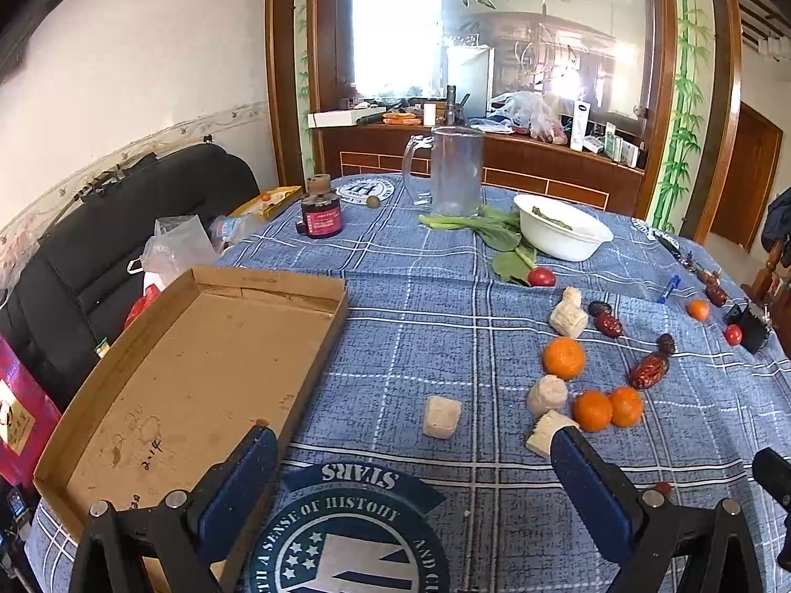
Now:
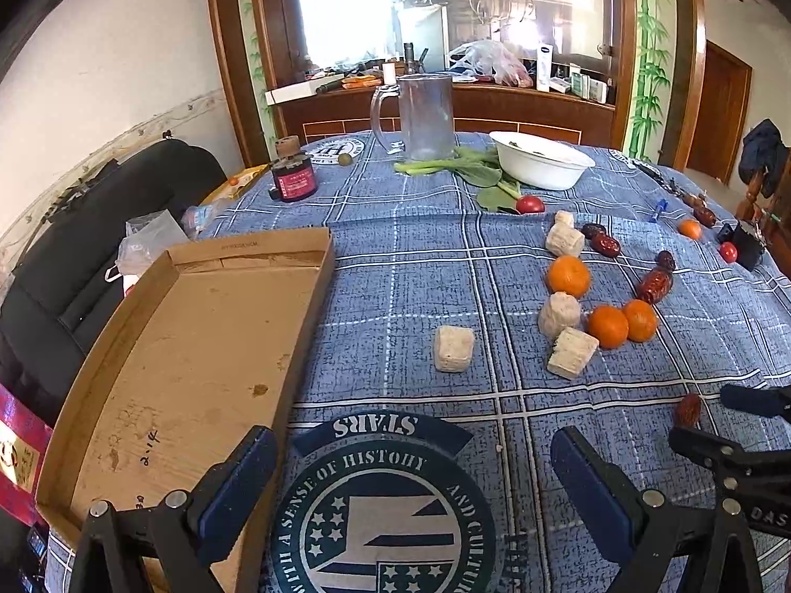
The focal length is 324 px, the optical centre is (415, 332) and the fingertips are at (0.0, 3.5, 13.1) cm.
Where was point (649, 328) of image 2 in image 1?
[633, 415]
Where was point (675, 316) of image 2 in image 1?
[664, 401]
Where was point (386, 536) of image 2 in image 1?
[353, 573]
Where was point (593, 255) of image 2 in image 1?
[594, 334]
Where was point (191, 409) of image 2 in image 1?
[195, 428]
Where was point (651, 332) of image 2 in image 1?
[634, 419]
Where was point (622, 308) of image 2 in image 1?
[610, 393]
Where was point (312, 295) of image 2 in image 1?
[322, 343]
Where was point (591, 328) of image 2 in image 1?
[576, 410]
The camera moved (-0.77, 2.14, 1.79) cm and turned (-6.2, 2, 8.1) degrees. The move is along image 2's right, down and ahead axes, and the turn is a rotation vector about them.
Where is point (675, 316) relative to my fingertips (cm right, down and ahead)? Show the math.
Match in image 1: (664, 401)
Lens distortion: too large to triangulate
Depth ≈ 22.5 cm
Right of the camera ≈ 23.7 cm
Down from the camera ≈ -1.5 cm
Offset = (right, down, depth) - fingertips = (23.7, -1.5, 22.5) - (0.0, 3.5, 13.1) = (23.7, -5.0, 9.4) cm
If I closed now, would that point be between the fingertips? no
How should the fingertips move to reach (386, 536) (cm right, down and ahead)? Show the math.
Match in image 1: (353, 573)
Lens distortion: too large to triangulate
Depth ≈ 14.1 cm
Right of the camera ≈ -1.5 cm
Down from the camera ≈ 10.4 cm
Offset = (right, down, depth) - fingertips = (-1.5, 10.4, 14.1) - (0.0, 3.5, 13.1) = (-1.5, 6.9, 1.0) cm
If I closed now, would that point be between the fingertips? no
